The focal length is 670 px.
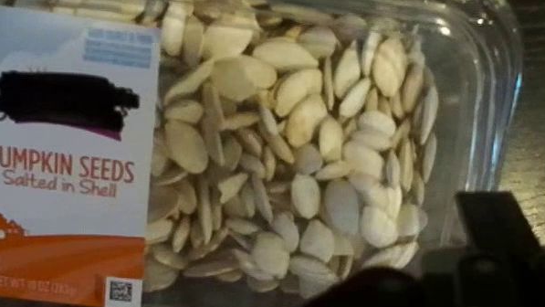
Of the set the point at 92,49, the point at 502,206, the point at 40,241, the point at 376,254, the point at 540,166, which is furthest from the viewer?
the point at 540,166

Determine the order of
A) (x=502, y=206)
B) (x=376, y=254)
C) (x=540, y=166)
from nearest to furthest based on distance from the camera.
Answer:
(x=502, y=206) → (x=376, y=254) → (x=540, y=166)

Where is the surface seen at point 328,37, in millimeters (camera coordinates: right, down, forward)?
(19, -39, 223)

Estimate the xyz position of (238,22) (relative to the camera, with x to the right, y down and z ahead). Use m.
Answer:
(-0.010, -0.042, 0.218)

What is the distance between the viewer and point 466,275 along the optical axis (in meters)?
0.119

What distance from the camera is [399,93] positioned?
22.9 centimetres

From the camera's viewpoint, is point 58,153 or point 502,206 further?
point 58,153

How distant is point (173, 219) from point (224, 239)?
1.9 centimetres

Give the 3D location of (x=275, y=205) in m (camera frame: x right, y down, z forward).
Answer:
(0.001, 0.018, 0.231)

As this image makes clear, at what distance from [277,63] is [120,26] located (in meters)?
0.053

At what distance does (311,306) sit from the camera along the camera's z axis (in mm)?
113

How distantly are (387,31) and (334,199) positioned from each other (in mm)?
61

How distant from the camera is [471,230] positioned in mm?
141

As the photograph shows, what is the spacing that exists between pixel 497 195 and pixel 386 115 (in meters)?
0.077

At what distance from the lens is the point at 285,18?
0.724ft

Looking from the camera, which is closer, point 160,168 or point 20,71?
point 20,71

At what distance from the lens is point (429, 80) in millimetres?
229

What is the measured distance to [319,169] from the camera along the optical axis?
9.04 inches

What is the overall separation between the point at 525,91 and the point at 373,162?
3.22 inches

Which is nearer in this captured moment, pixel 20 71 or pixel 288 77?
pixel 20 71

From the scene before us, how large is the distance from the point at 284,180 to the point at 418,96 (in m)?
0.055

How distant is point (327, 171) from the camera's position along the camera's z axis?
0.754 feet

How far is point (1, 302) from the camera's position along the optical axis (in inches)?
8.84
